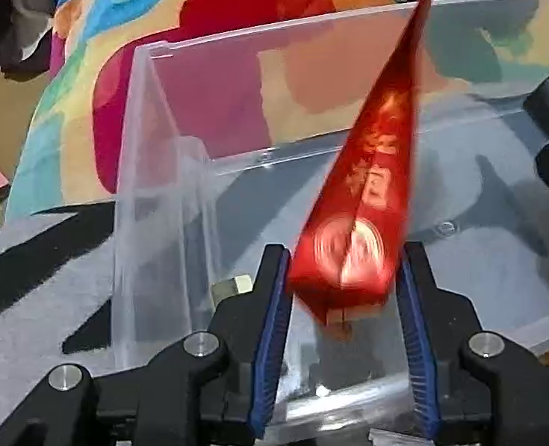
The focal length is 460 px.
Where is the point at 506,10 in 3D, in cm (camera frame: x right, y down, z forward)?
(11.6, -10.5, 19.2)

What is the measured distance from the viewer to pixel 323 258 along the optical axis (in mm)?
116

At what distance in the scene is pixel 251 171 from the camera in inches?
9.44

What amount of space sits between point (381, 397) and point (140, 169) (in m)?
0.106

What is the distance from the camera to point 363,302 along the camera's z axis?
115mm

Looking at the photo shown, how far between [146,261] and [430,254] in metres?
0.124

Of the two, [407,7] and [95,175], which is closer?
[407,7]

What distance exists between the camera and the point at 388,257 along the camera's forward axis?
0.374 ft

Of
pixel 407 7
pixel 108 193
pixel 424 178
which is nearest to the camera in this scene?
pixel 407 7

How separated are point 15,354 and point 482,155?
0.260m

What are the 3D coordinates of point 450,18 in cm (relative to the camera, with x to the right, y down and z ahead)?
(8.4, -9.8, 19.4)

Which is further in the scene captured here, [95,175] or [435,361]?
[95,175]

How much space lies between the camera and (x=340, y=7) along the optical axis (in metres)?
0.414

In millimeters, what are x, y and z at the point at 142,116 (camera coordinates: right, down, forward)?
(-51, -38, 165)

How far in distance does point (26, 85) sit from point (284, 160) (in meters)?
0.676

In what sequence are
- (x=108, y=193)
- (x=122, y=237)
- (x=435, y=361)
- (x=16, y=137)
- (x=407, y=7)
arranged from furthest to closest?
(x=16, y=137) → (x=108, y=193) → (x=407, y=7) → (x=122, y=237) → (x=435, y=361)

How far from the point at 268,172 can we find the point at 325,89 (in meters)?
0.052

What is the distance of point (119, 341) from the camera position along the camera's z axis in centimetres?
11.3

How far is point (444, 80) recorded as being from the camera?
0.225 metres

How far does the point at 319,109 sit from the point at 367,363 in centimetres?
12.8

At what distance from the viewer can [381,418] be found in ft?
0.519

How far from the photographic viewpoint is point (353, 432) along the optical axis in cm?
16.0

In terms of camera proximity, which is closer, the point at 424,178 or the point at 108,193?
the point at 424,178
